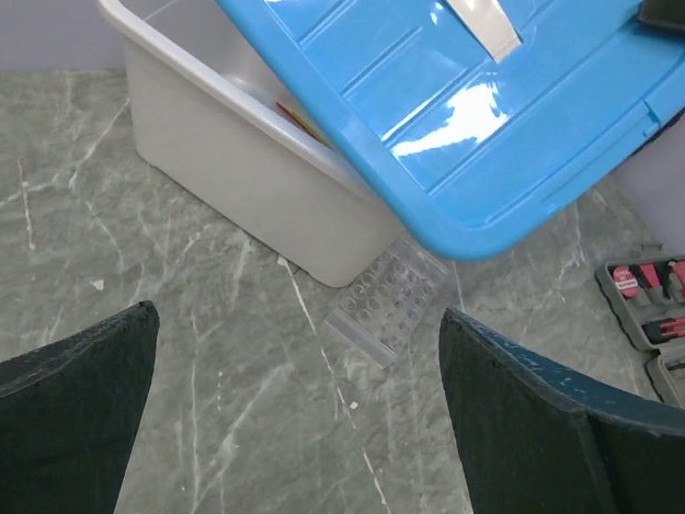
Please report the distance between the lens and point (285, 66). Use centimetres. 26.8 centimetres.
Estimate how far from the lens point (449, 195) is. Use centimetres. 29.2 centimetres.
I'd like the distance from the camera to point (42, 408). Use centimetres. 8.3 centimetres.
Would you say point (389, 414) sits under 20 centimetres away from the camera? Nope.
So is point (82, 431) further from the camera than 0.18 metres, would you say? Nope.
